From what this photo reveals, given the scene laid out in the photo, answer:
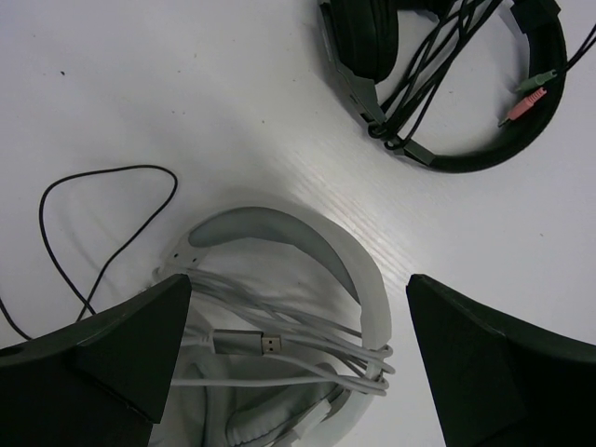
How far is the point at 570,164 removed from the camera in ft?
1.06

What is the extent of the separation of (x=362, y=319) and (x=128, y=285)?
204 millimetres

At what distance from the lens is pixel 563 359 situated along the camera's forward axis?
0.202 ft

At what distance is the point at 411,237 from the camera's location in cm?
32.2

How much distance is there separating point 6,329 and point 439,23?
0.44 meters

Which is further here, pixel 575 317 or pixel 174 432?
pixel 575 317

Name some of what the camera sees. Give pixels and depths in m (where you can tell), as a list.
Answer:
- thin black cable (130, 168)
- grey-white headphones (279, 232): 0.257 m

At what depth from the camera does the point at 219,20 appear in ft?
0.96

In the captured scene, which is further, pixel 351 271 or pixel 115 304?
pixel 115 304

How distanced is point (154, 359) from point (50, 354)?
45mm

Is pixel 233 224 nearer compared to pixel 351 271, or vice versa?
pixel 351 271

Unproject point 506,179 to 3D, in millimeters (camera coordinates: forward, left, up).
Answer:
(322, -178, 43)

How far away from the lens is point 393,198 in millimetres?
317

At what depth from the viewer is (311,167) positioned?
31.0cm

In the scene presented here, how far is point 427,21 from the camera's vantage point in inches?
11.74

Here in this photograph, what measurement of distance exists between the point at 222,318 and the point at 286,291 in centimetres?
6.1

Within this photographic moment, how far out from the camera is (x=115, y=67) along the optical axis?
0.29 metres

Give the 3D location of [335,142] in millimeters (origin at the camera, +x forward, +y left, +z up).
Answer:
(309, -26, 72)
